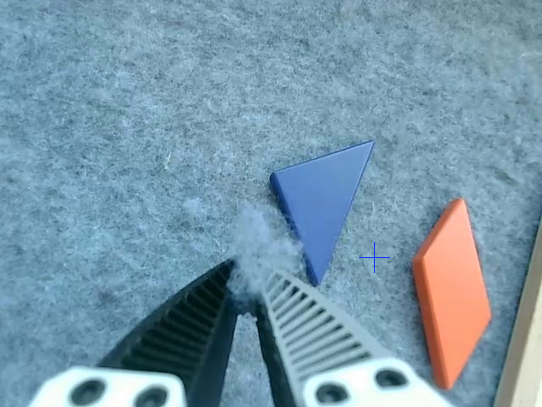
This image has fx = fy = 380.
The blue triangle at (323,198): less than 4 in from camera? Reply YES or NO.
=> NO
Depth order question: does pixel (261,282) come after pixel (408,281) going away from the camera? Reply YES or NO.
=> NO
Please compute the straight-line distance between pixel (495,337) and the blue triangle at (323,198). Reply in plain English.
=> 3.4 in
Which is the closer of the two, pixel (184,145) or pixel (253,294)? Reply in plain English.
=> pixel (253,294)
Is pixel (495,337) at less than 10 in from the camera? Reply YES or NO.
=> YES
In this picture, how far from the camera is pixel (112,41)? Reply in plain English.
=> The camera is 6.2 in from pixel (112,41).
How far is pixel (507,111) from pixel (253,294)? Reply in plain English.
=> Somewhere around 5.9 in.
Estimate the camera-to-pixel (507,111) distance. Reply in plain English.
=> 7.0 in or so.
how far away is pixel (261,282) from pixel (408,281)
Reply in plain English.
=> It's about 2.7 in.
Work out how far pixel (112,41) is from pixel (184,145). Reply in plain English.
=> Just about 2.1 in.
